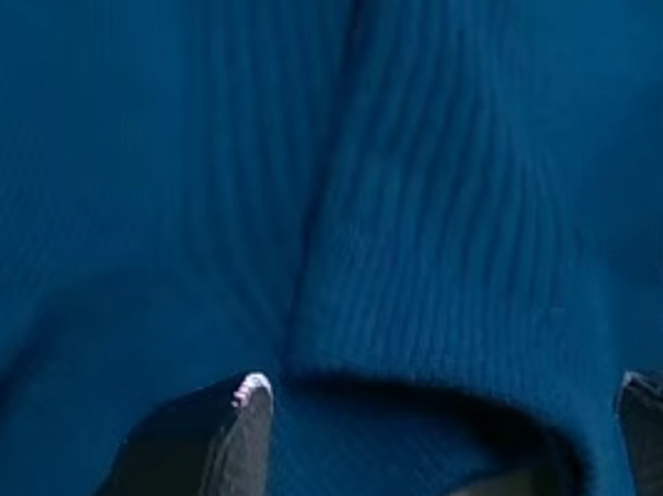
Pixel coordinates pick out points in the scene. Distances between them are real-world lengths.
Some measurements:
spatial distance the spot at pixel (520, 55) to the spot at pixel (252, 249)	5.0 cm
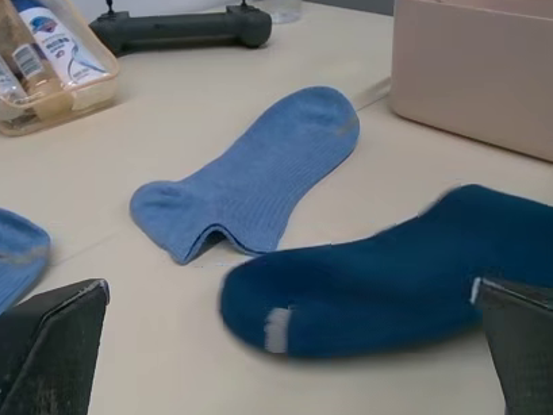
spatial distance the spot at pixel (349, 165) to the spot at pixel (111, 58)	24.3 cm
